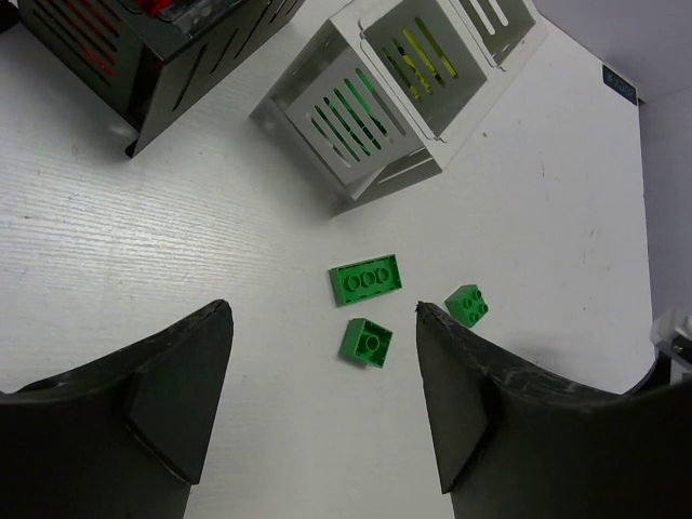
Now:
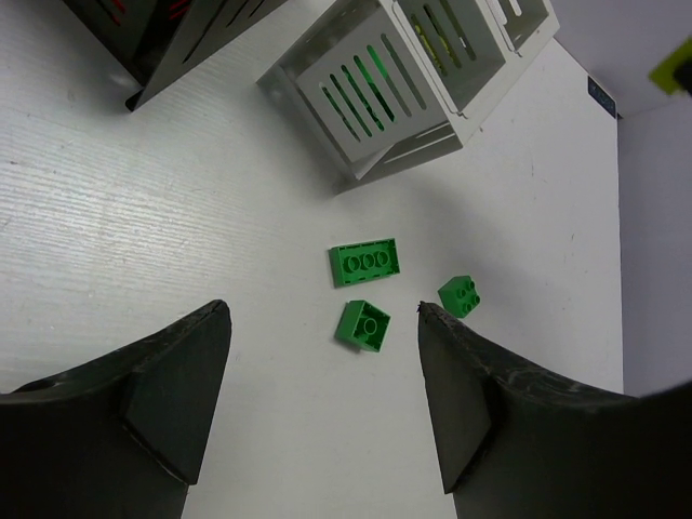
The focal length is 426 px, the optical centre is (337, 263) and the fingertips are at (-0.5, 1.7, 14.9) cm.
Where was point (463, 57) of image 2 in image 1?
[445, 76]
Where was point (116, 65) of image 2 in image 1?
[115, 117]
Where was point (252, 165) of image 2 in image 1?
[249, 196]
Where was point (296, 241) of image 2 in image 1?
[296, 265]
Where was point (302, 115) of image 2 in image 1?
[296, 142]
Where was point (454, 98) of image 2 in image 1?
[432, 123]
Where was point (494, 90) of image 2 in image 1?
[475, 109]
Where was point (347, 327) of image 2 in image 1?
[350, 345]
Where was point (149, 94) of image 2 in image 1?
[145, 141]
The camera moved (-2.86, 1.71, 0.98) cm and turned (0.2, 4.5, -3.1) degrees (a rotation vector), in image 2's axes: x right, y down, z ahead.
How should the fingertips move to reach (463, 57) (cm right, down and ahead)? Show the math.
In image 1: (445, 76)
Lens distortion: small
Corrected for the turn = (445, 76) rotated by (-0.2, -4.5, 3.1) degrees = (420, 86)
Shift in x = 420 - 463 = -43 px
Pixels from centre = 420 - 337 = 83 px
Depth = (focal length * move right - pixels from centre * move ahead) / shift = (426 * (-2.86) - 83 * 0.98) / (-43) = (-1218.36 - 81.34) / (-43) = -1299.7 / (-43) = 30.2 cm
Right of the camera = (x - centre x) * depth / focal length = (463 - 337) * 30.2 / 426 = 8.9 cm
Down from the camera = (y - centre y) * depth / focal length = (57 - 263) * 30.2 / 426 = -14.6 cm
From the fingertips = (right, down, depth) - fingertips = (8.9, -14.6, 30.2) - (-0.5, 1.7, 14.9) = (9.4, -16.3, 15.3) cm
Is that point where the fingertips would close? no
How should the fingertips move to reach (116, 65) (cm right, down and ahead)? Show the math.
In image 1: (115, 117)
Lens distortion: small
Corrected for the turn = (115, 117) rotated by (-0.2, -4.5, 3.1) degrees = (80, 99)
Shift in x = 80 - 116 = -36 px
Pixels from centre = 80 - 337 = -257 px
Depth = (focal length * move right - pixels from centre * move ahead) / shift = (426 * (-2.86) - (-257) * 0.98) / (-36) = (-1218.36 - (-251.86)) / (-36) = -966.5 / (-36) = 26.8 cm
Right of the camera ~ -14.1 cm
Down from the camera ~ -12.7 cm
From the fingertips = (right, down, depth) - fingertips = (-14.1, -12.7, 26.8) - (-0.5, 1.7, 14.9) = (-13.6, -14.4, 11.9) cm
Is that point where the fingertips would close? no
